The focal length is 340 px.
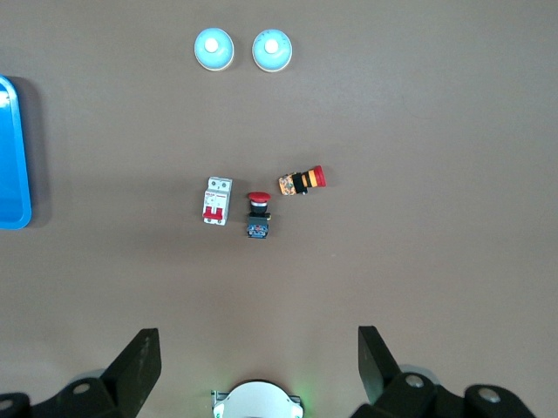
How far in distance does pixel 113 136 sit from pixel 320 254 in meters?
0.425

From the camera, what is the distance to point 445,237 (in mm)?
623

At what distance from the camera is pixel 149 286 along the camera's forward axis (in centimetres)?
65.3

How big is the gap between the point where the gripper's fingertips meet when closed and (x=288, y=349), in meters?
0.568

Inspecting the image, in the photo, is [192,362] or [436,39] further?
[192,362]

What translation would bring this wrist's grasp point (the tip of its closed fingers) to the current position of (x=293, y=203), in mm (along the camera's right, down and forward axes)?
(33, -73, 447)

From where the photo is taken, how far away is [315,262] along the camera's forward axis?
2.093ft

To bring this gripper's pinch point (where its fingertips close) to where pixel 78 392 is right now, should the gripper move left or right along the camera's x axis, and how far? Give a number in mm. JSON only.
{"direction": "left", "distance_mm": 50}

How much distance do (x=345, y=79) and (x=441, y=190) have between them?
0.259m

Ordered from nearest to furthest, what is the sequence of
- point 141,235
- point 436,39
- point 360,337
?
point 360,337, point 436,39, point 141,235

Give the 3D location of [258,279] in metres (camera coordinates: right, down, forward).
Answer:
(-0.043, 0.134, 0.648)

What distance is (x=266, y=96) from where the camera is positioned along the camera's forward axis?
22.31 inches

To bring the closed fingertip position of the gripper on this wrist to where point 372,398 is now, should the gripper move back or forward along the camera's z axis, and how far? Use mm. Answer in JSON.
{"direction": "back", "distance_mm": 44}

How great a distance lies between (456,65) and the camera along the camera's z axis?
0.550 meters

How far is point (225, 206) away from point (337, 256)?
23.3 cm

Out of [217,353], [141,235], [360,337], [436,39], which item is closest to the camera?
[360,337]

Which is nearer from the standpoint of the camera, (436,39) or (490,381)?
(436,39)

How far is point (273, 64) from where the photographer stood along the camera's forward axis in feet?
1.727

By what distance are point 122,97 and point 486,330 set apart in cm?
81.3

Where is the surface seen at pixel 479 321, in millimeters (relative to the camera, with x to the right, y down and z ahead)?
(394, 222, 666)

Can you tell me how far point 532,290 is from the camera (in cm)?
64.8

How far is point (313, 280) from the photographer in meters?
0.647

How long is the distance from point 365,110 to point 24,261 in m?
0.695

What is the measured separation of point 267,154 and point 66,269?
44.7cm

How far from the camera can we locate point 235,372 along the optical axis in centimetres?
69.9

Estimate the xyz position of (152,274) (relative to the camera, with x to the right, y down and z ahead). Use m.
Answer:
(-0.248, 0.124, 0.647)

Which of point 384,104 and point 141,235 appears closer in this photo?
point 384,104
